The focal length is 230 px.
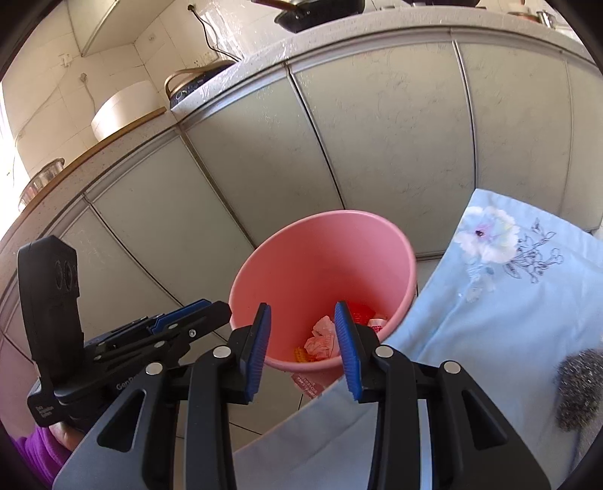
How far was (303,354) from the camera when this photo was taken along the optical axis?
0.341m

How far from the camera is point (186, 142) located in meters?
0.593

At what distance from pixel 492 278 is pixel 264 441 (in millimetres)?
247

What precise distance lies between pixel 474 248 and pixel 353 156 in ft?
1.386

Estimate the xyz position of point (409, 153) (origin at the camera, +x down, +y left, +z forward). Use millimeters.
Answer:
(-233, -264, 492)

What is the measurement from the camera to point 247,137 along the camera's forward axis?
0.564 metres

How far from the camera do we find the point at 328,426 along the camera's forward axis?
0.448 ft

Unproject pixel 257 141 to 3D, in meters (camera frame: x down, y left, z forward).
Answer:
(-0.287, 0.120, 0.569)

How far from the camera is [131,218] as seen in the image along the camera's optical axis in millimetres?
436

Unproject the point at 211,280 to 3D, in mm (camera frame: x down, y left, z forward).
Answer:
(97, 273, 662)

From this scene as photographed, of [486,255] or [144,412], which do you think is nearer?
[144,412]

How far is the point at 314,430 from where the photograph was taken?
13.6cm

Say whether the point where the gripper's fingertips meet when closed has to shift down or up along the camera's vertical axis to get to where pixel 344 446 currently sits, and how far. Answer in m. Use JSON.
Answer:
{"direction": "down", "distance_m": 0.110}

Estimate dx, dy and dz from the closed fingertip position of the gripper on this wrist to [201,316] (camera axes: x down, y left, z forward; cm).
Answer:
(1.2, 7.2, 1.9)

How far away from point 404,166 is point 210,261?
1.995ft

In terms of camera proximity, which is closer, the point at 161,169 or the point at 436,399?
the point at 436,399

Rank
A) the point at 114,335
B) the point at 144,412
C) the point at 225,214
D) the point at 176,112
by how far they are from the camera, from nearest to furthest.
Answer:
the point at 144,412
the point at 114,335
the point at 176,112
the point at 225,214

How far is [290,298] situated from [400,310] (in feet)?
0.696

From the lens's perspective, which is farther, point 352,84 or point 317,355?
point 352,84

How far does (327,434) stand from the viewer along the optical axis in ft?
0.434

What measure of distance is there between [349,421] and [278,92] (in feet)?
1.984

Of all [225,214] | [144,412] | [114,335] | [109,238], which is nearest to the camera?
[144,412]

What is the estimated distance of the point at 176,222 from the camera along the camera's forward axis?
1.858 ft

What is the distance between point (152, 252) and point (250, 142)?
387 millimetres

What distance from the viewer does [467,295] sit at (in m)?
0.167

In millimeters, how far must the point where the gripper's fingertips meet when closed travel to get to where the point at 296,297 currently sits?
249

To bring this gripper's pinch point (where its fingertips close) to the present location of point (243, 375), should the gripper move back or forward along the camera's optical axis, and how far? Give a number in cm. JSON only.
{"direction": "back", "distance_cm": 6.1}
